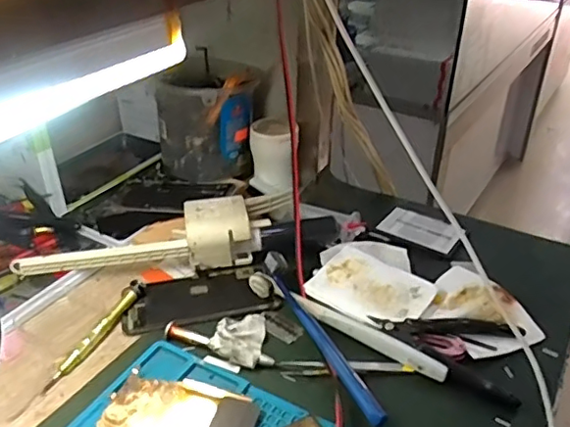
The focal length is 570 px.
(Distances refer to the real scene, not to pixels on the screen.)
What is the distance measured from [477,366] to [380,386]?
0.08 m

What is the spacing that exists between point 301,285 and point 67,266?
218 millimetres

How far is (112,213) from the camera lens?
24.37 inches

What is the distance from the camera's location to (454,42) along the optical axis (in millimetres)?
1174

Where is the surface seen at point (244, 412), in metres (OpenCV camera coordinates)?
(-0.028, 0.141, 0.403)

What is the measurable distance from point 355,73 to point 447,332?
0.90 metres

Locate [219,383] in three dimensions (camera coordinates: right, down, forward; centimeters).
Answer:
(-5.0, 12.9, 43.2)

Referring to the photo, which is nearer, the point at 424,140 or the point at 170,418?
the point at 170,418

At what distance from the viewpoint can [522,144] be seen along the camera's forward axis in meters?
2.50

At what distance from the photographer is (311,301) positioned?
50.7cm

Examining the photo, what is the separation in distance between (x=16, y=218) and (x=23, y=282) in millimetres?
74

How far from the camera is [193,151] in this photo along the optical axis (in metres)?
0.65

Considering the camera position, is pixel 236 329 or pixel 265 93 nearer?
pixel 236 329

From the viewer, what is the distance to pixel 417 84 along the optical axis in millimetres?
1219

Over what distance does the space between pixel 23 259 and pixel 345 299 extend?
298 millimetres

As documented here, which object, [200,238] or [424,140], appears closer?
[200,238]

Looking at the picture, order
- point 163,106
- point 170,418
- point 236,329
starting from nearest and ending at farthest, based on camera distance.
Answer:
point 170,418 < point 236,329 < point 163,106

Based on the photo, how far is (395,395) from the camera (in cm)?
42.2

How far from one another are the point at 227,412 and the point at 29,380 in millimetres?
161

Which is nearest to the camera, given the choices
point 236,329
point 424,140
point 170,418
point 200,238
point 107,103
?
point 170,418

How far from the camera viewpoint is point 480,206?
266.6 centimetres

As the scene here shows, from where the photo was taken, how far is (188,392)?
41.8 centimetres

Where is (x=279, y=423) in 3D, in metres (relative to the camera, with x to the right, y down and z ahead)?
(-0.004, 0.148, 0.404)
